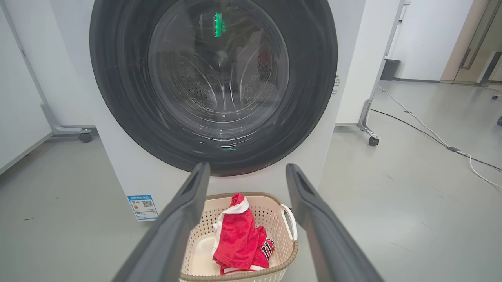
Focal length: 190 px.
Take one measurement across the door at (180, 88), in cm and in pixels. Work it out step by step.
Actual size ≈ 46.5 cm
Edge pixels: (98, 88), (332, 88)
Size in pixels = 332 − 98 = 234 px
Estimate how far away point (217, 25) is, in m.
0.371
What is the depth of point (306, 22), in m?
0.335
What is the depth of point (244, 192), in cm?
58.5
